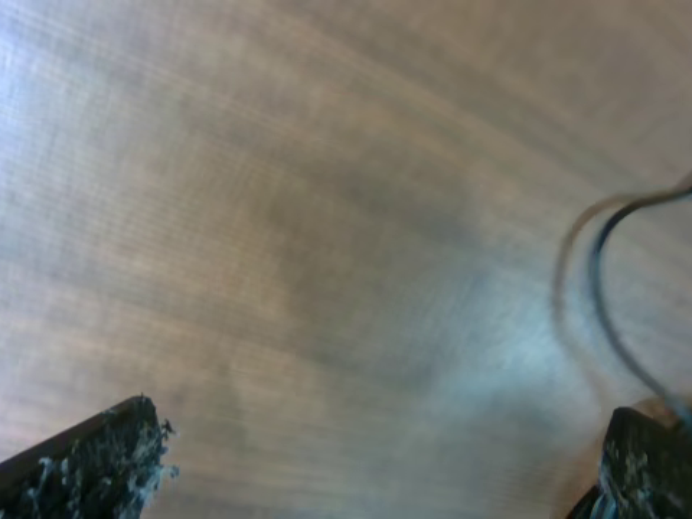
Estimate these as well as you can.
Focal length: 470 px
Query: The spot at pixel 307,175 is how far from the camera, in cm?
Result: approx. 14.1 cm
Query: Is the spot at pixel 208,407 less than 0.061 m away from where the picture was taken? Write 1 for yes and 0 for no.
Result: 0
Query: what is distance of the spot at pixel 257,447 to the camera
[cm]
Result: approx. 15.2 cm
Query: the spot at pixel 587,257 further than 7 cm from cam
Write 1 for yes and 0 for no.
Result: 1
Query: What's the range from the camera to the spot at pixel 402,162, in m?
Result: approx. 0.150 m
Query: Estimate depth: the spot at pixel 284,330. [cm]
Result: approx. 14.8 cm
